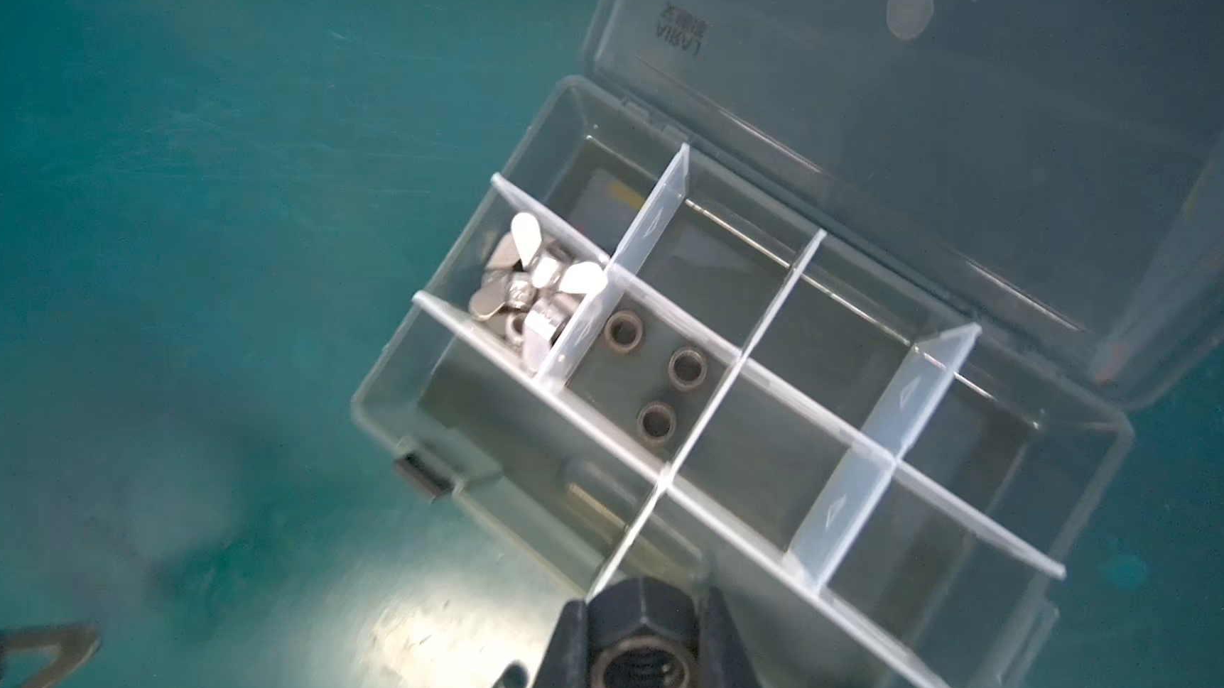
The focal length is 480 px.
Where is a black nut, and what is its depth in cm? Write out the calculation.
Location: (643, 620)
Edge pixels: (590, 644), (696, 644)
Size in pixels = 696 - 590 = 106 px
Actual size ≈ 1.8 cm
Depth = focal length × actual size / size in pixels = 480 × 1.8 / 106 = 8.2 cm
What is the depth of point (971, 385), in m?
0.244
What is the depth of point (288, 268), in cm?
29.7
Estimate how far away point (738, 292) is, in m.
0.261
